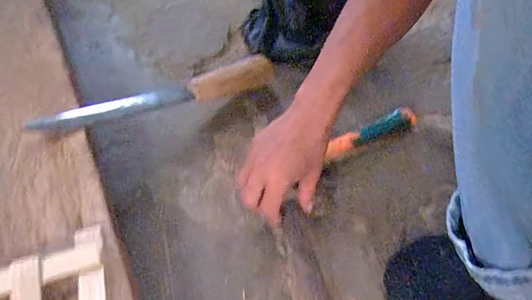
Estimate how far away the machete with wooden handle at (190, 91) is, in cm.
51.2
